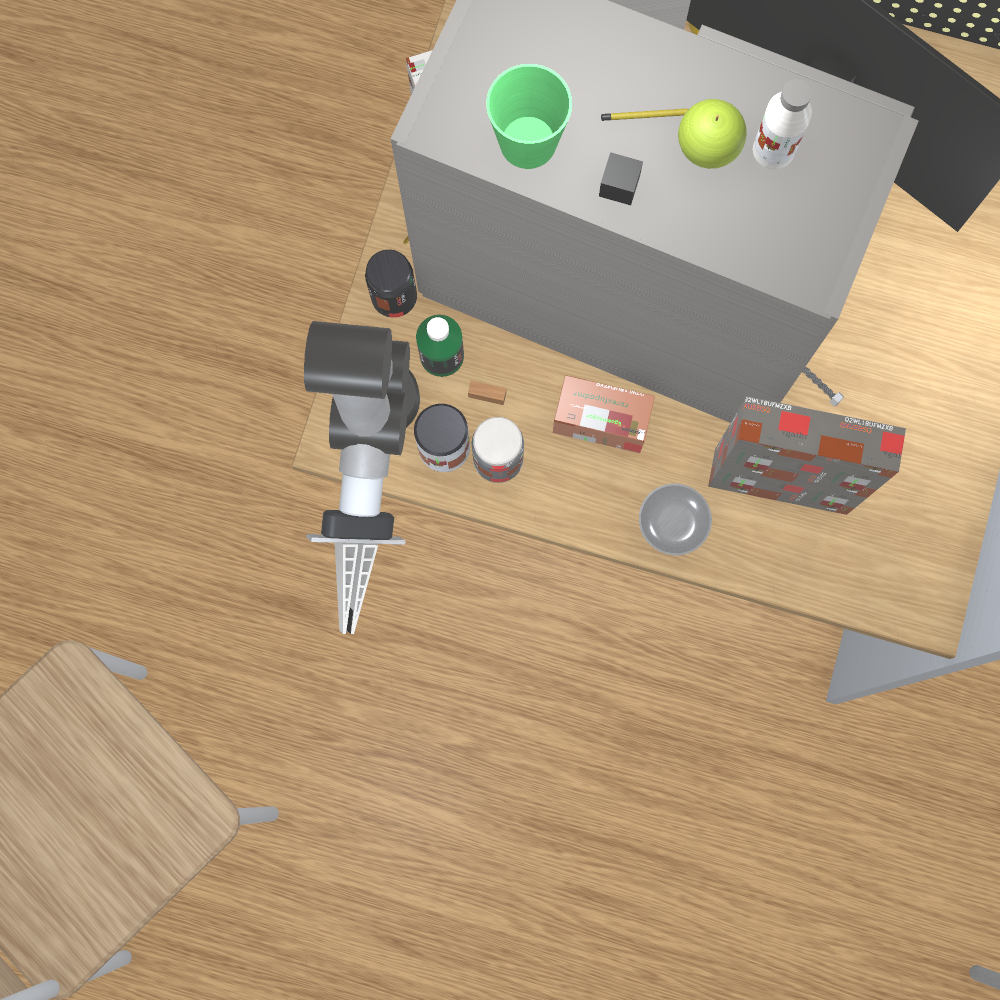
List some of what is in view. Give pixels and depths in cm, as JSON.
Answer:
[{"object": "jar", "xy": [391, 283], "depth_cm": 205.9}, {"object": "pen", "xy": [644, 114], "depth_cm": 166.1}]

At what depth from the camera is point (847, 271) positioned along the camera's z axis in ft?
5.350

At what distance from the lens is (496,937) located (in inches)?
111.04

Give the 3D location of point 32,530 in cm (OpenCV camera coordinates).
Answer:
(-93.6, 6.1, 297.8)

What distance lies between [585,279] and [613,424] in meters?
0.292

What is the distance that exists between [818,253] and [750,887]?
1.573 meters

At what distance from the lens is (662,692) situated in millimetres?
2907

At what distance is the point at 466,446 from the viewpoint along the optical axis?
6.746ft

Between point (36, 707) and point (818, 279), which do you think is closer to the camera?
point (818, 279)

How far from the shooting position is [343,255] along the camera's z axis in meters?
3.086

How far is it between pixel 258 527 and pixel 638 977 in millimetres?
1139

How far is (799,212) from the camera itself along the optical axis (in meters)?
1.645

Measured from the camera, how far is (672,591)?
2946mm

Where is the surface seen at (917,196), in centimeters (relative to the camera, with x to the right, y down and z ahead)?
(58.2, -42.3, 207.4)

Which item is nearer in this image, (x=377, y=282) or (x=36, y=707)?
(x=377, y=282)

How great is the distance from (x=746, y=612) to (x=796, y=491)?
3.077 ft

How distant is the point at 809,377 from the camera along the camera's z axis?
2.134 meters

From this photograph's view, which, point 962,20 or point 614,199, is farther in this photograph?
point 962,20
